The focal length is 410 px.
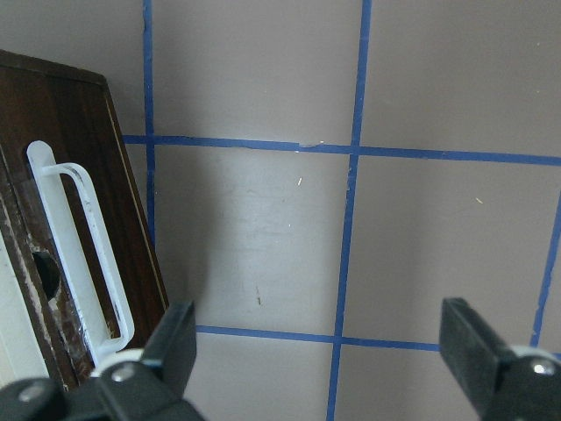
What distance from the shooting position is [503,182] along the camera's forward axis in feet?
1.498

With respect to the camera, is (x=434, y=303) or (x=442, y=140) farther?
(x=434, y=303)

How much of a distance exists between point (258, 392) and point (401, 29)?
46.9 cm

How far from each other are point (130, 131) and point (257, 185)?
0.515 ft

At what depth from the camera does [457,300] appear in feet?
0.463

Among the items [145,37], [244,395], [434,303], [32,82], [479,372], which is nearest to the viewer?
[479,372]

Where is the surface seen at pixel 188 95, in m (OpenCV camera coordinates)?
(-0.110, -0.126, 0.456)

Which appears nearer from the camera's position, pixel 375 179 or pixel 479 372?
pixel 479 372

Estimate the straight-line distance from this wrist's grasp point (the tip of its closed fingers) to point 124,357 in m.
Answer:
0.230

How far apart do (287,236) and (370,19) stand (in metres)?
0.252

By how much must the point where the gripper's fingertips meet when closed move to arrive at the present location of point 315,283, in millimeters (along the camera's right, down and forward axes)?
(22, 52, 338)

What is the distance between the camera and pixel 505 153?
44.9 cm

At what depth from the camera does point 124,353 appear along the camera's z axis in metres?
0.337

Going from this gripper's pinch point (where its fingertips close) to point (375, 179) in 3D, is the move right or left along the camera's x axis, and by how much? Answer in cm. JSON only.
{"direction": "right", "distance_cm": 8.8}

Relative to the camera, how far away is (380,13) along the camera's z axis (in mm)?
425

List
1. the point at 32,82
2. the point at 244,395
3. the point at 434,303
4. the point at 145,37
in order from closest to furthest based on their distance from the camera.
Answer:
the point at 32,82 < the point at 145,37 < the point at 434,303 < the point at 244,395

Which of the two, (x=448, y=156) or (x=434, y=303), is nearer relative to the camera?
(x=448, y=156)

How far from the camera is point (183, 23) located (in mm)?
439

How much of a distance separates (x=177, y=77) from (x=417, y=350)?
43.1 cm

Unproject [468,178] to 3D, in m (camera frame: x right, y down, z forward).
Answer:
(0.202, -0.034, 0.458)

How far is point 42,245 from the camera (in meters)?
0.307

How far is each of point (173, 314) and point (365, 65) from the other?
0.377 meters

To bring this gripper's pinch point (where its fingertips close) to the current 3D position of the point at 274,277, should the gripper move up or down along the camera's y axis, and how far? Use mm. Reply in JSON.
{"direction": "down", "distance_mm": 45}

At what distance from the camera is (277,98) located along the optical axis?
1.480ft

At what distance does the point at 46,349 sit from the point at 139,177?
237mm

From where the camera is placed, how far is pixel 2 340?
0.257m

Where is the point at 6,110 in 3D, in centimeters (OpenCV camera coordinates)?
(-20.6, -7.2, 29.9)
